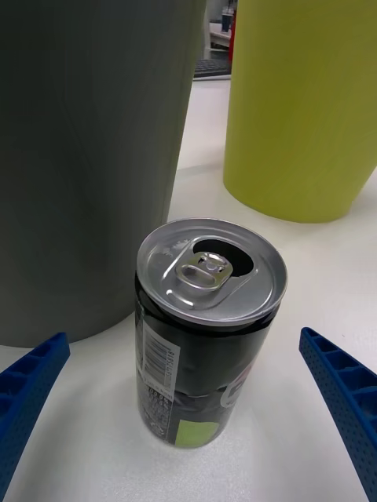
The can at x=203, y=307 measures 0.047m across.
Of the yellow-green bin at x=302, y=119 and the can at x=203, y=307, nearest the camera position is the can.
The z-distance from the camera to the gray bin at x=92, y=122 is 0.109m.
